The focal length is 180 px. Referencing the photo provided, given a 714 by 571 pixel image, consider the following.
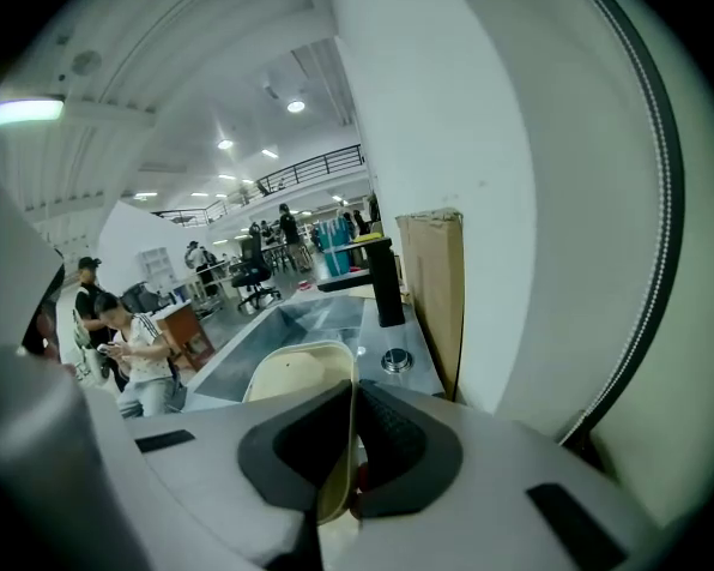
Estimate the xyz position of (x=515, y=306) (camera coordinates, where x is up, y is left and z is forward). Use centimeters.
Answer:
(-1.4, -10.8, 9.9)

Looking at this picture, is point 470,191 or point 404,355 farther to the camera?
point 404,355

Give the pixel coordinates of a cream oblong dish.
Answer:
(289, 368)

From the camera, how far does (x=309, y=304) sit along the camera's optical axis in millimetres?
632

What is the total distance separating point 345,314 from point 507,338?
1.774 feet

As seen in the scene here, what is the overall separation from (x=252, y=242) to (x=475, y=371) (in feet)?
9.727

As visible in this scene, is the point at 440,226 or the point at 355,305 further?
the point at 355,305

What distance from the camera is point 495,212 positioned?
0.103 meters

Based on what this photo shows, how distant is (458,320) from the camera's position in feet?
0.671

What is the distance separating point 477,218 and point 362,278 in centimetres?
24.2

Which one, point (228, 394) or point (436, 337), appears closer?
point (436, 337)

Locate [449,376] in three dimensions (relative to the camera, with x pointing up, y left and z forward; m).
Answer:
(-0.141, -0.144, 0.246)

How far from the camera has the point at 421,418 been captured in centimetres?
6.5

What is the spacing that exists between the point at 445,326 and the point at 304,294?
1098 millimetres

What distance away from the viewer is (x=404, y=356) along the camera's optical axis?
0.901ft

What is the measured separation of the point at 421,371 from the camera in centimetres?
24.5

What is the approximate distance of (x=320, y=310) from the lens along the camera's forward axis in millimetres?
635

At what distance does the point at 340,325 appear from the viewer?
0.644m
